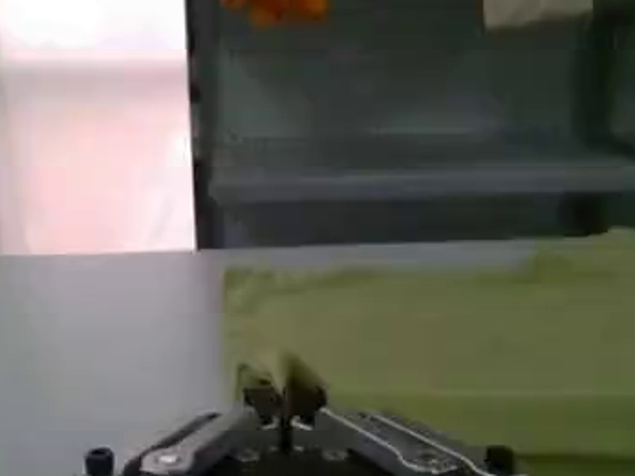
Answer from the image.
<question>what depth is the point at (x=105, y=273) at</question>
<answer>51.6 centimeters</answer>
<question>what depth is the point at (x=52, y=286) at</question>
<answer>48.7 centimeters</answer>
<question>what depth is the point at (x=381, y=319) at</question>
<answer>44.7 centimeters</answer>
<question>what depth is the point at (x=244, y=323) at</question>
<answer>43.5 centimeters</answer>
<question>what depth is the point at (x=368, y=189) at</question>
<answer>114.2 centimeters</answer>
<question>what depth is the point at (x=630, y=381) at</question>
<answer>37.5 centimeters</answer>
